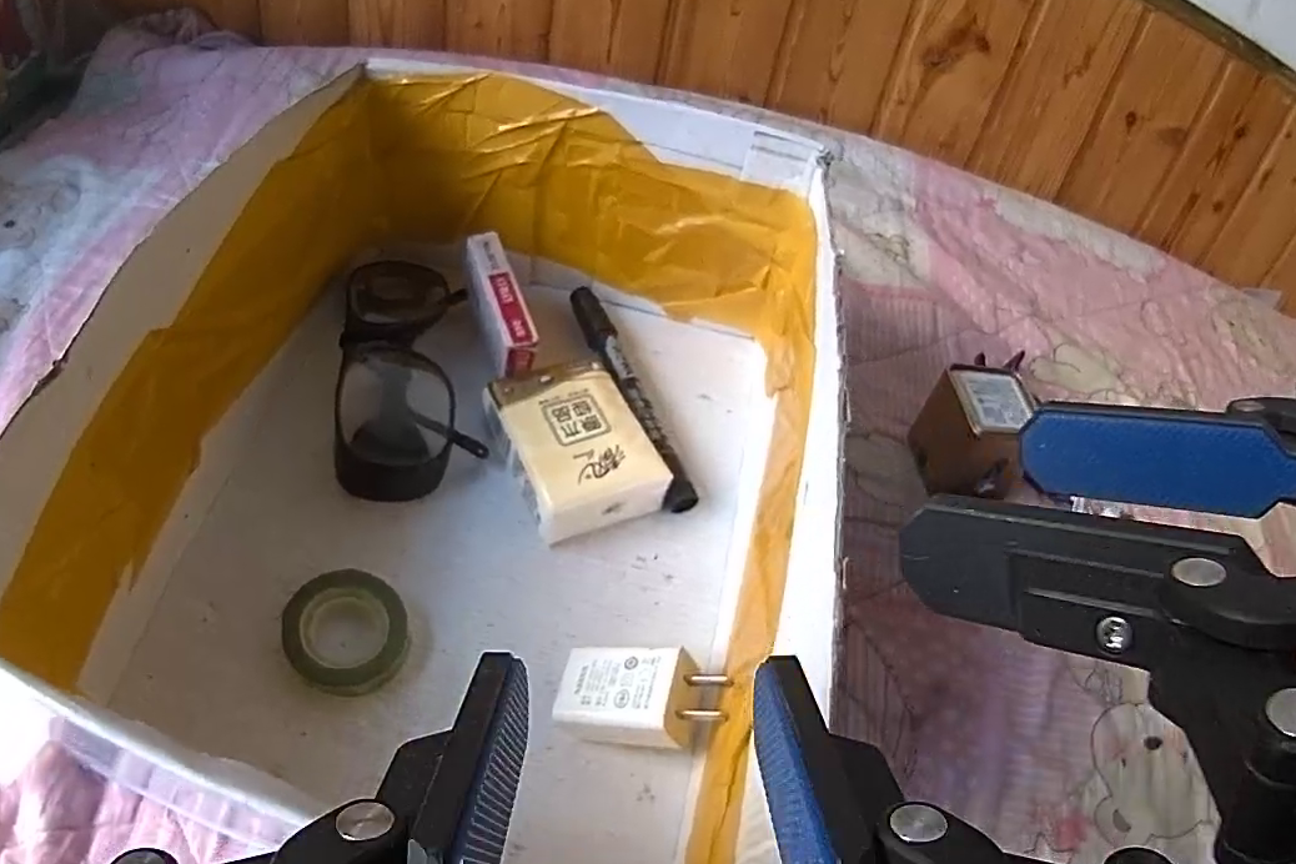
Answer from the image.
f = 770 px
[request] If each object's y is its pixel distance from the top edge of the image, which is farther from zero, the tissue pack at (576, 462) or the white charger plug? Format: JSON
[reply] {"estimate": "the white charger plug"}
[request] If the gripper ignored the item closer to the image's top edge, which of the tissue pack at (576, 462) or the green tape roll would it pick? Format: JSON
[reply] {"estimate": "the green tape roll"}
[request] Where, left or right, would the small brown tin at (975, 425) be in a left-right mirrored copy of the picture? Format: JSON
[reply] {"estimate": "left"}
[request] If someone pokes the right side of the green tape roll from the camera's perspective, does it slide closer or farther with respect to the white charger plug? Format: JSON
[reply] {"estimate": "farther"}
[request] Someone faces the lens and wants the green tape roll. Starting from the tissue pack at (576, 462), which way should they reach, their left or right? Format: JSON
[reply] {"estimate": "right"}
